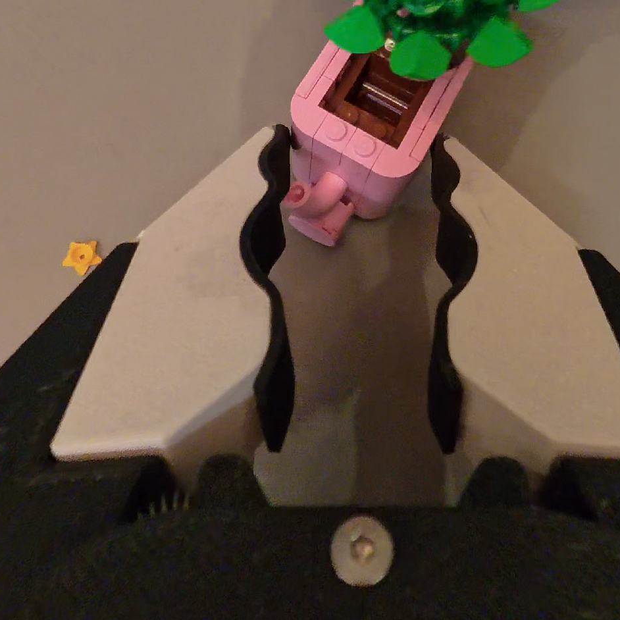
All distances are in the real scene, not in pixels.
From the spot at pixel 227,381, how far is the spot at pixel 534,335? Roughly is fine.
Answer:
approx. 4 cm
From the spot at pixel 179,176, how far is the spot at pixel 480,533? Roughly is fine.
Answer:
approx. 14 cm
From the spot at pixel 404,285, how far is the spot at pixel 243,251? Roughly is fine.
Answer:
approx. 8 cm
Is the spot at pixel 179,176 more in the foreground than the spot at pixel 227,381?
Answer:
no
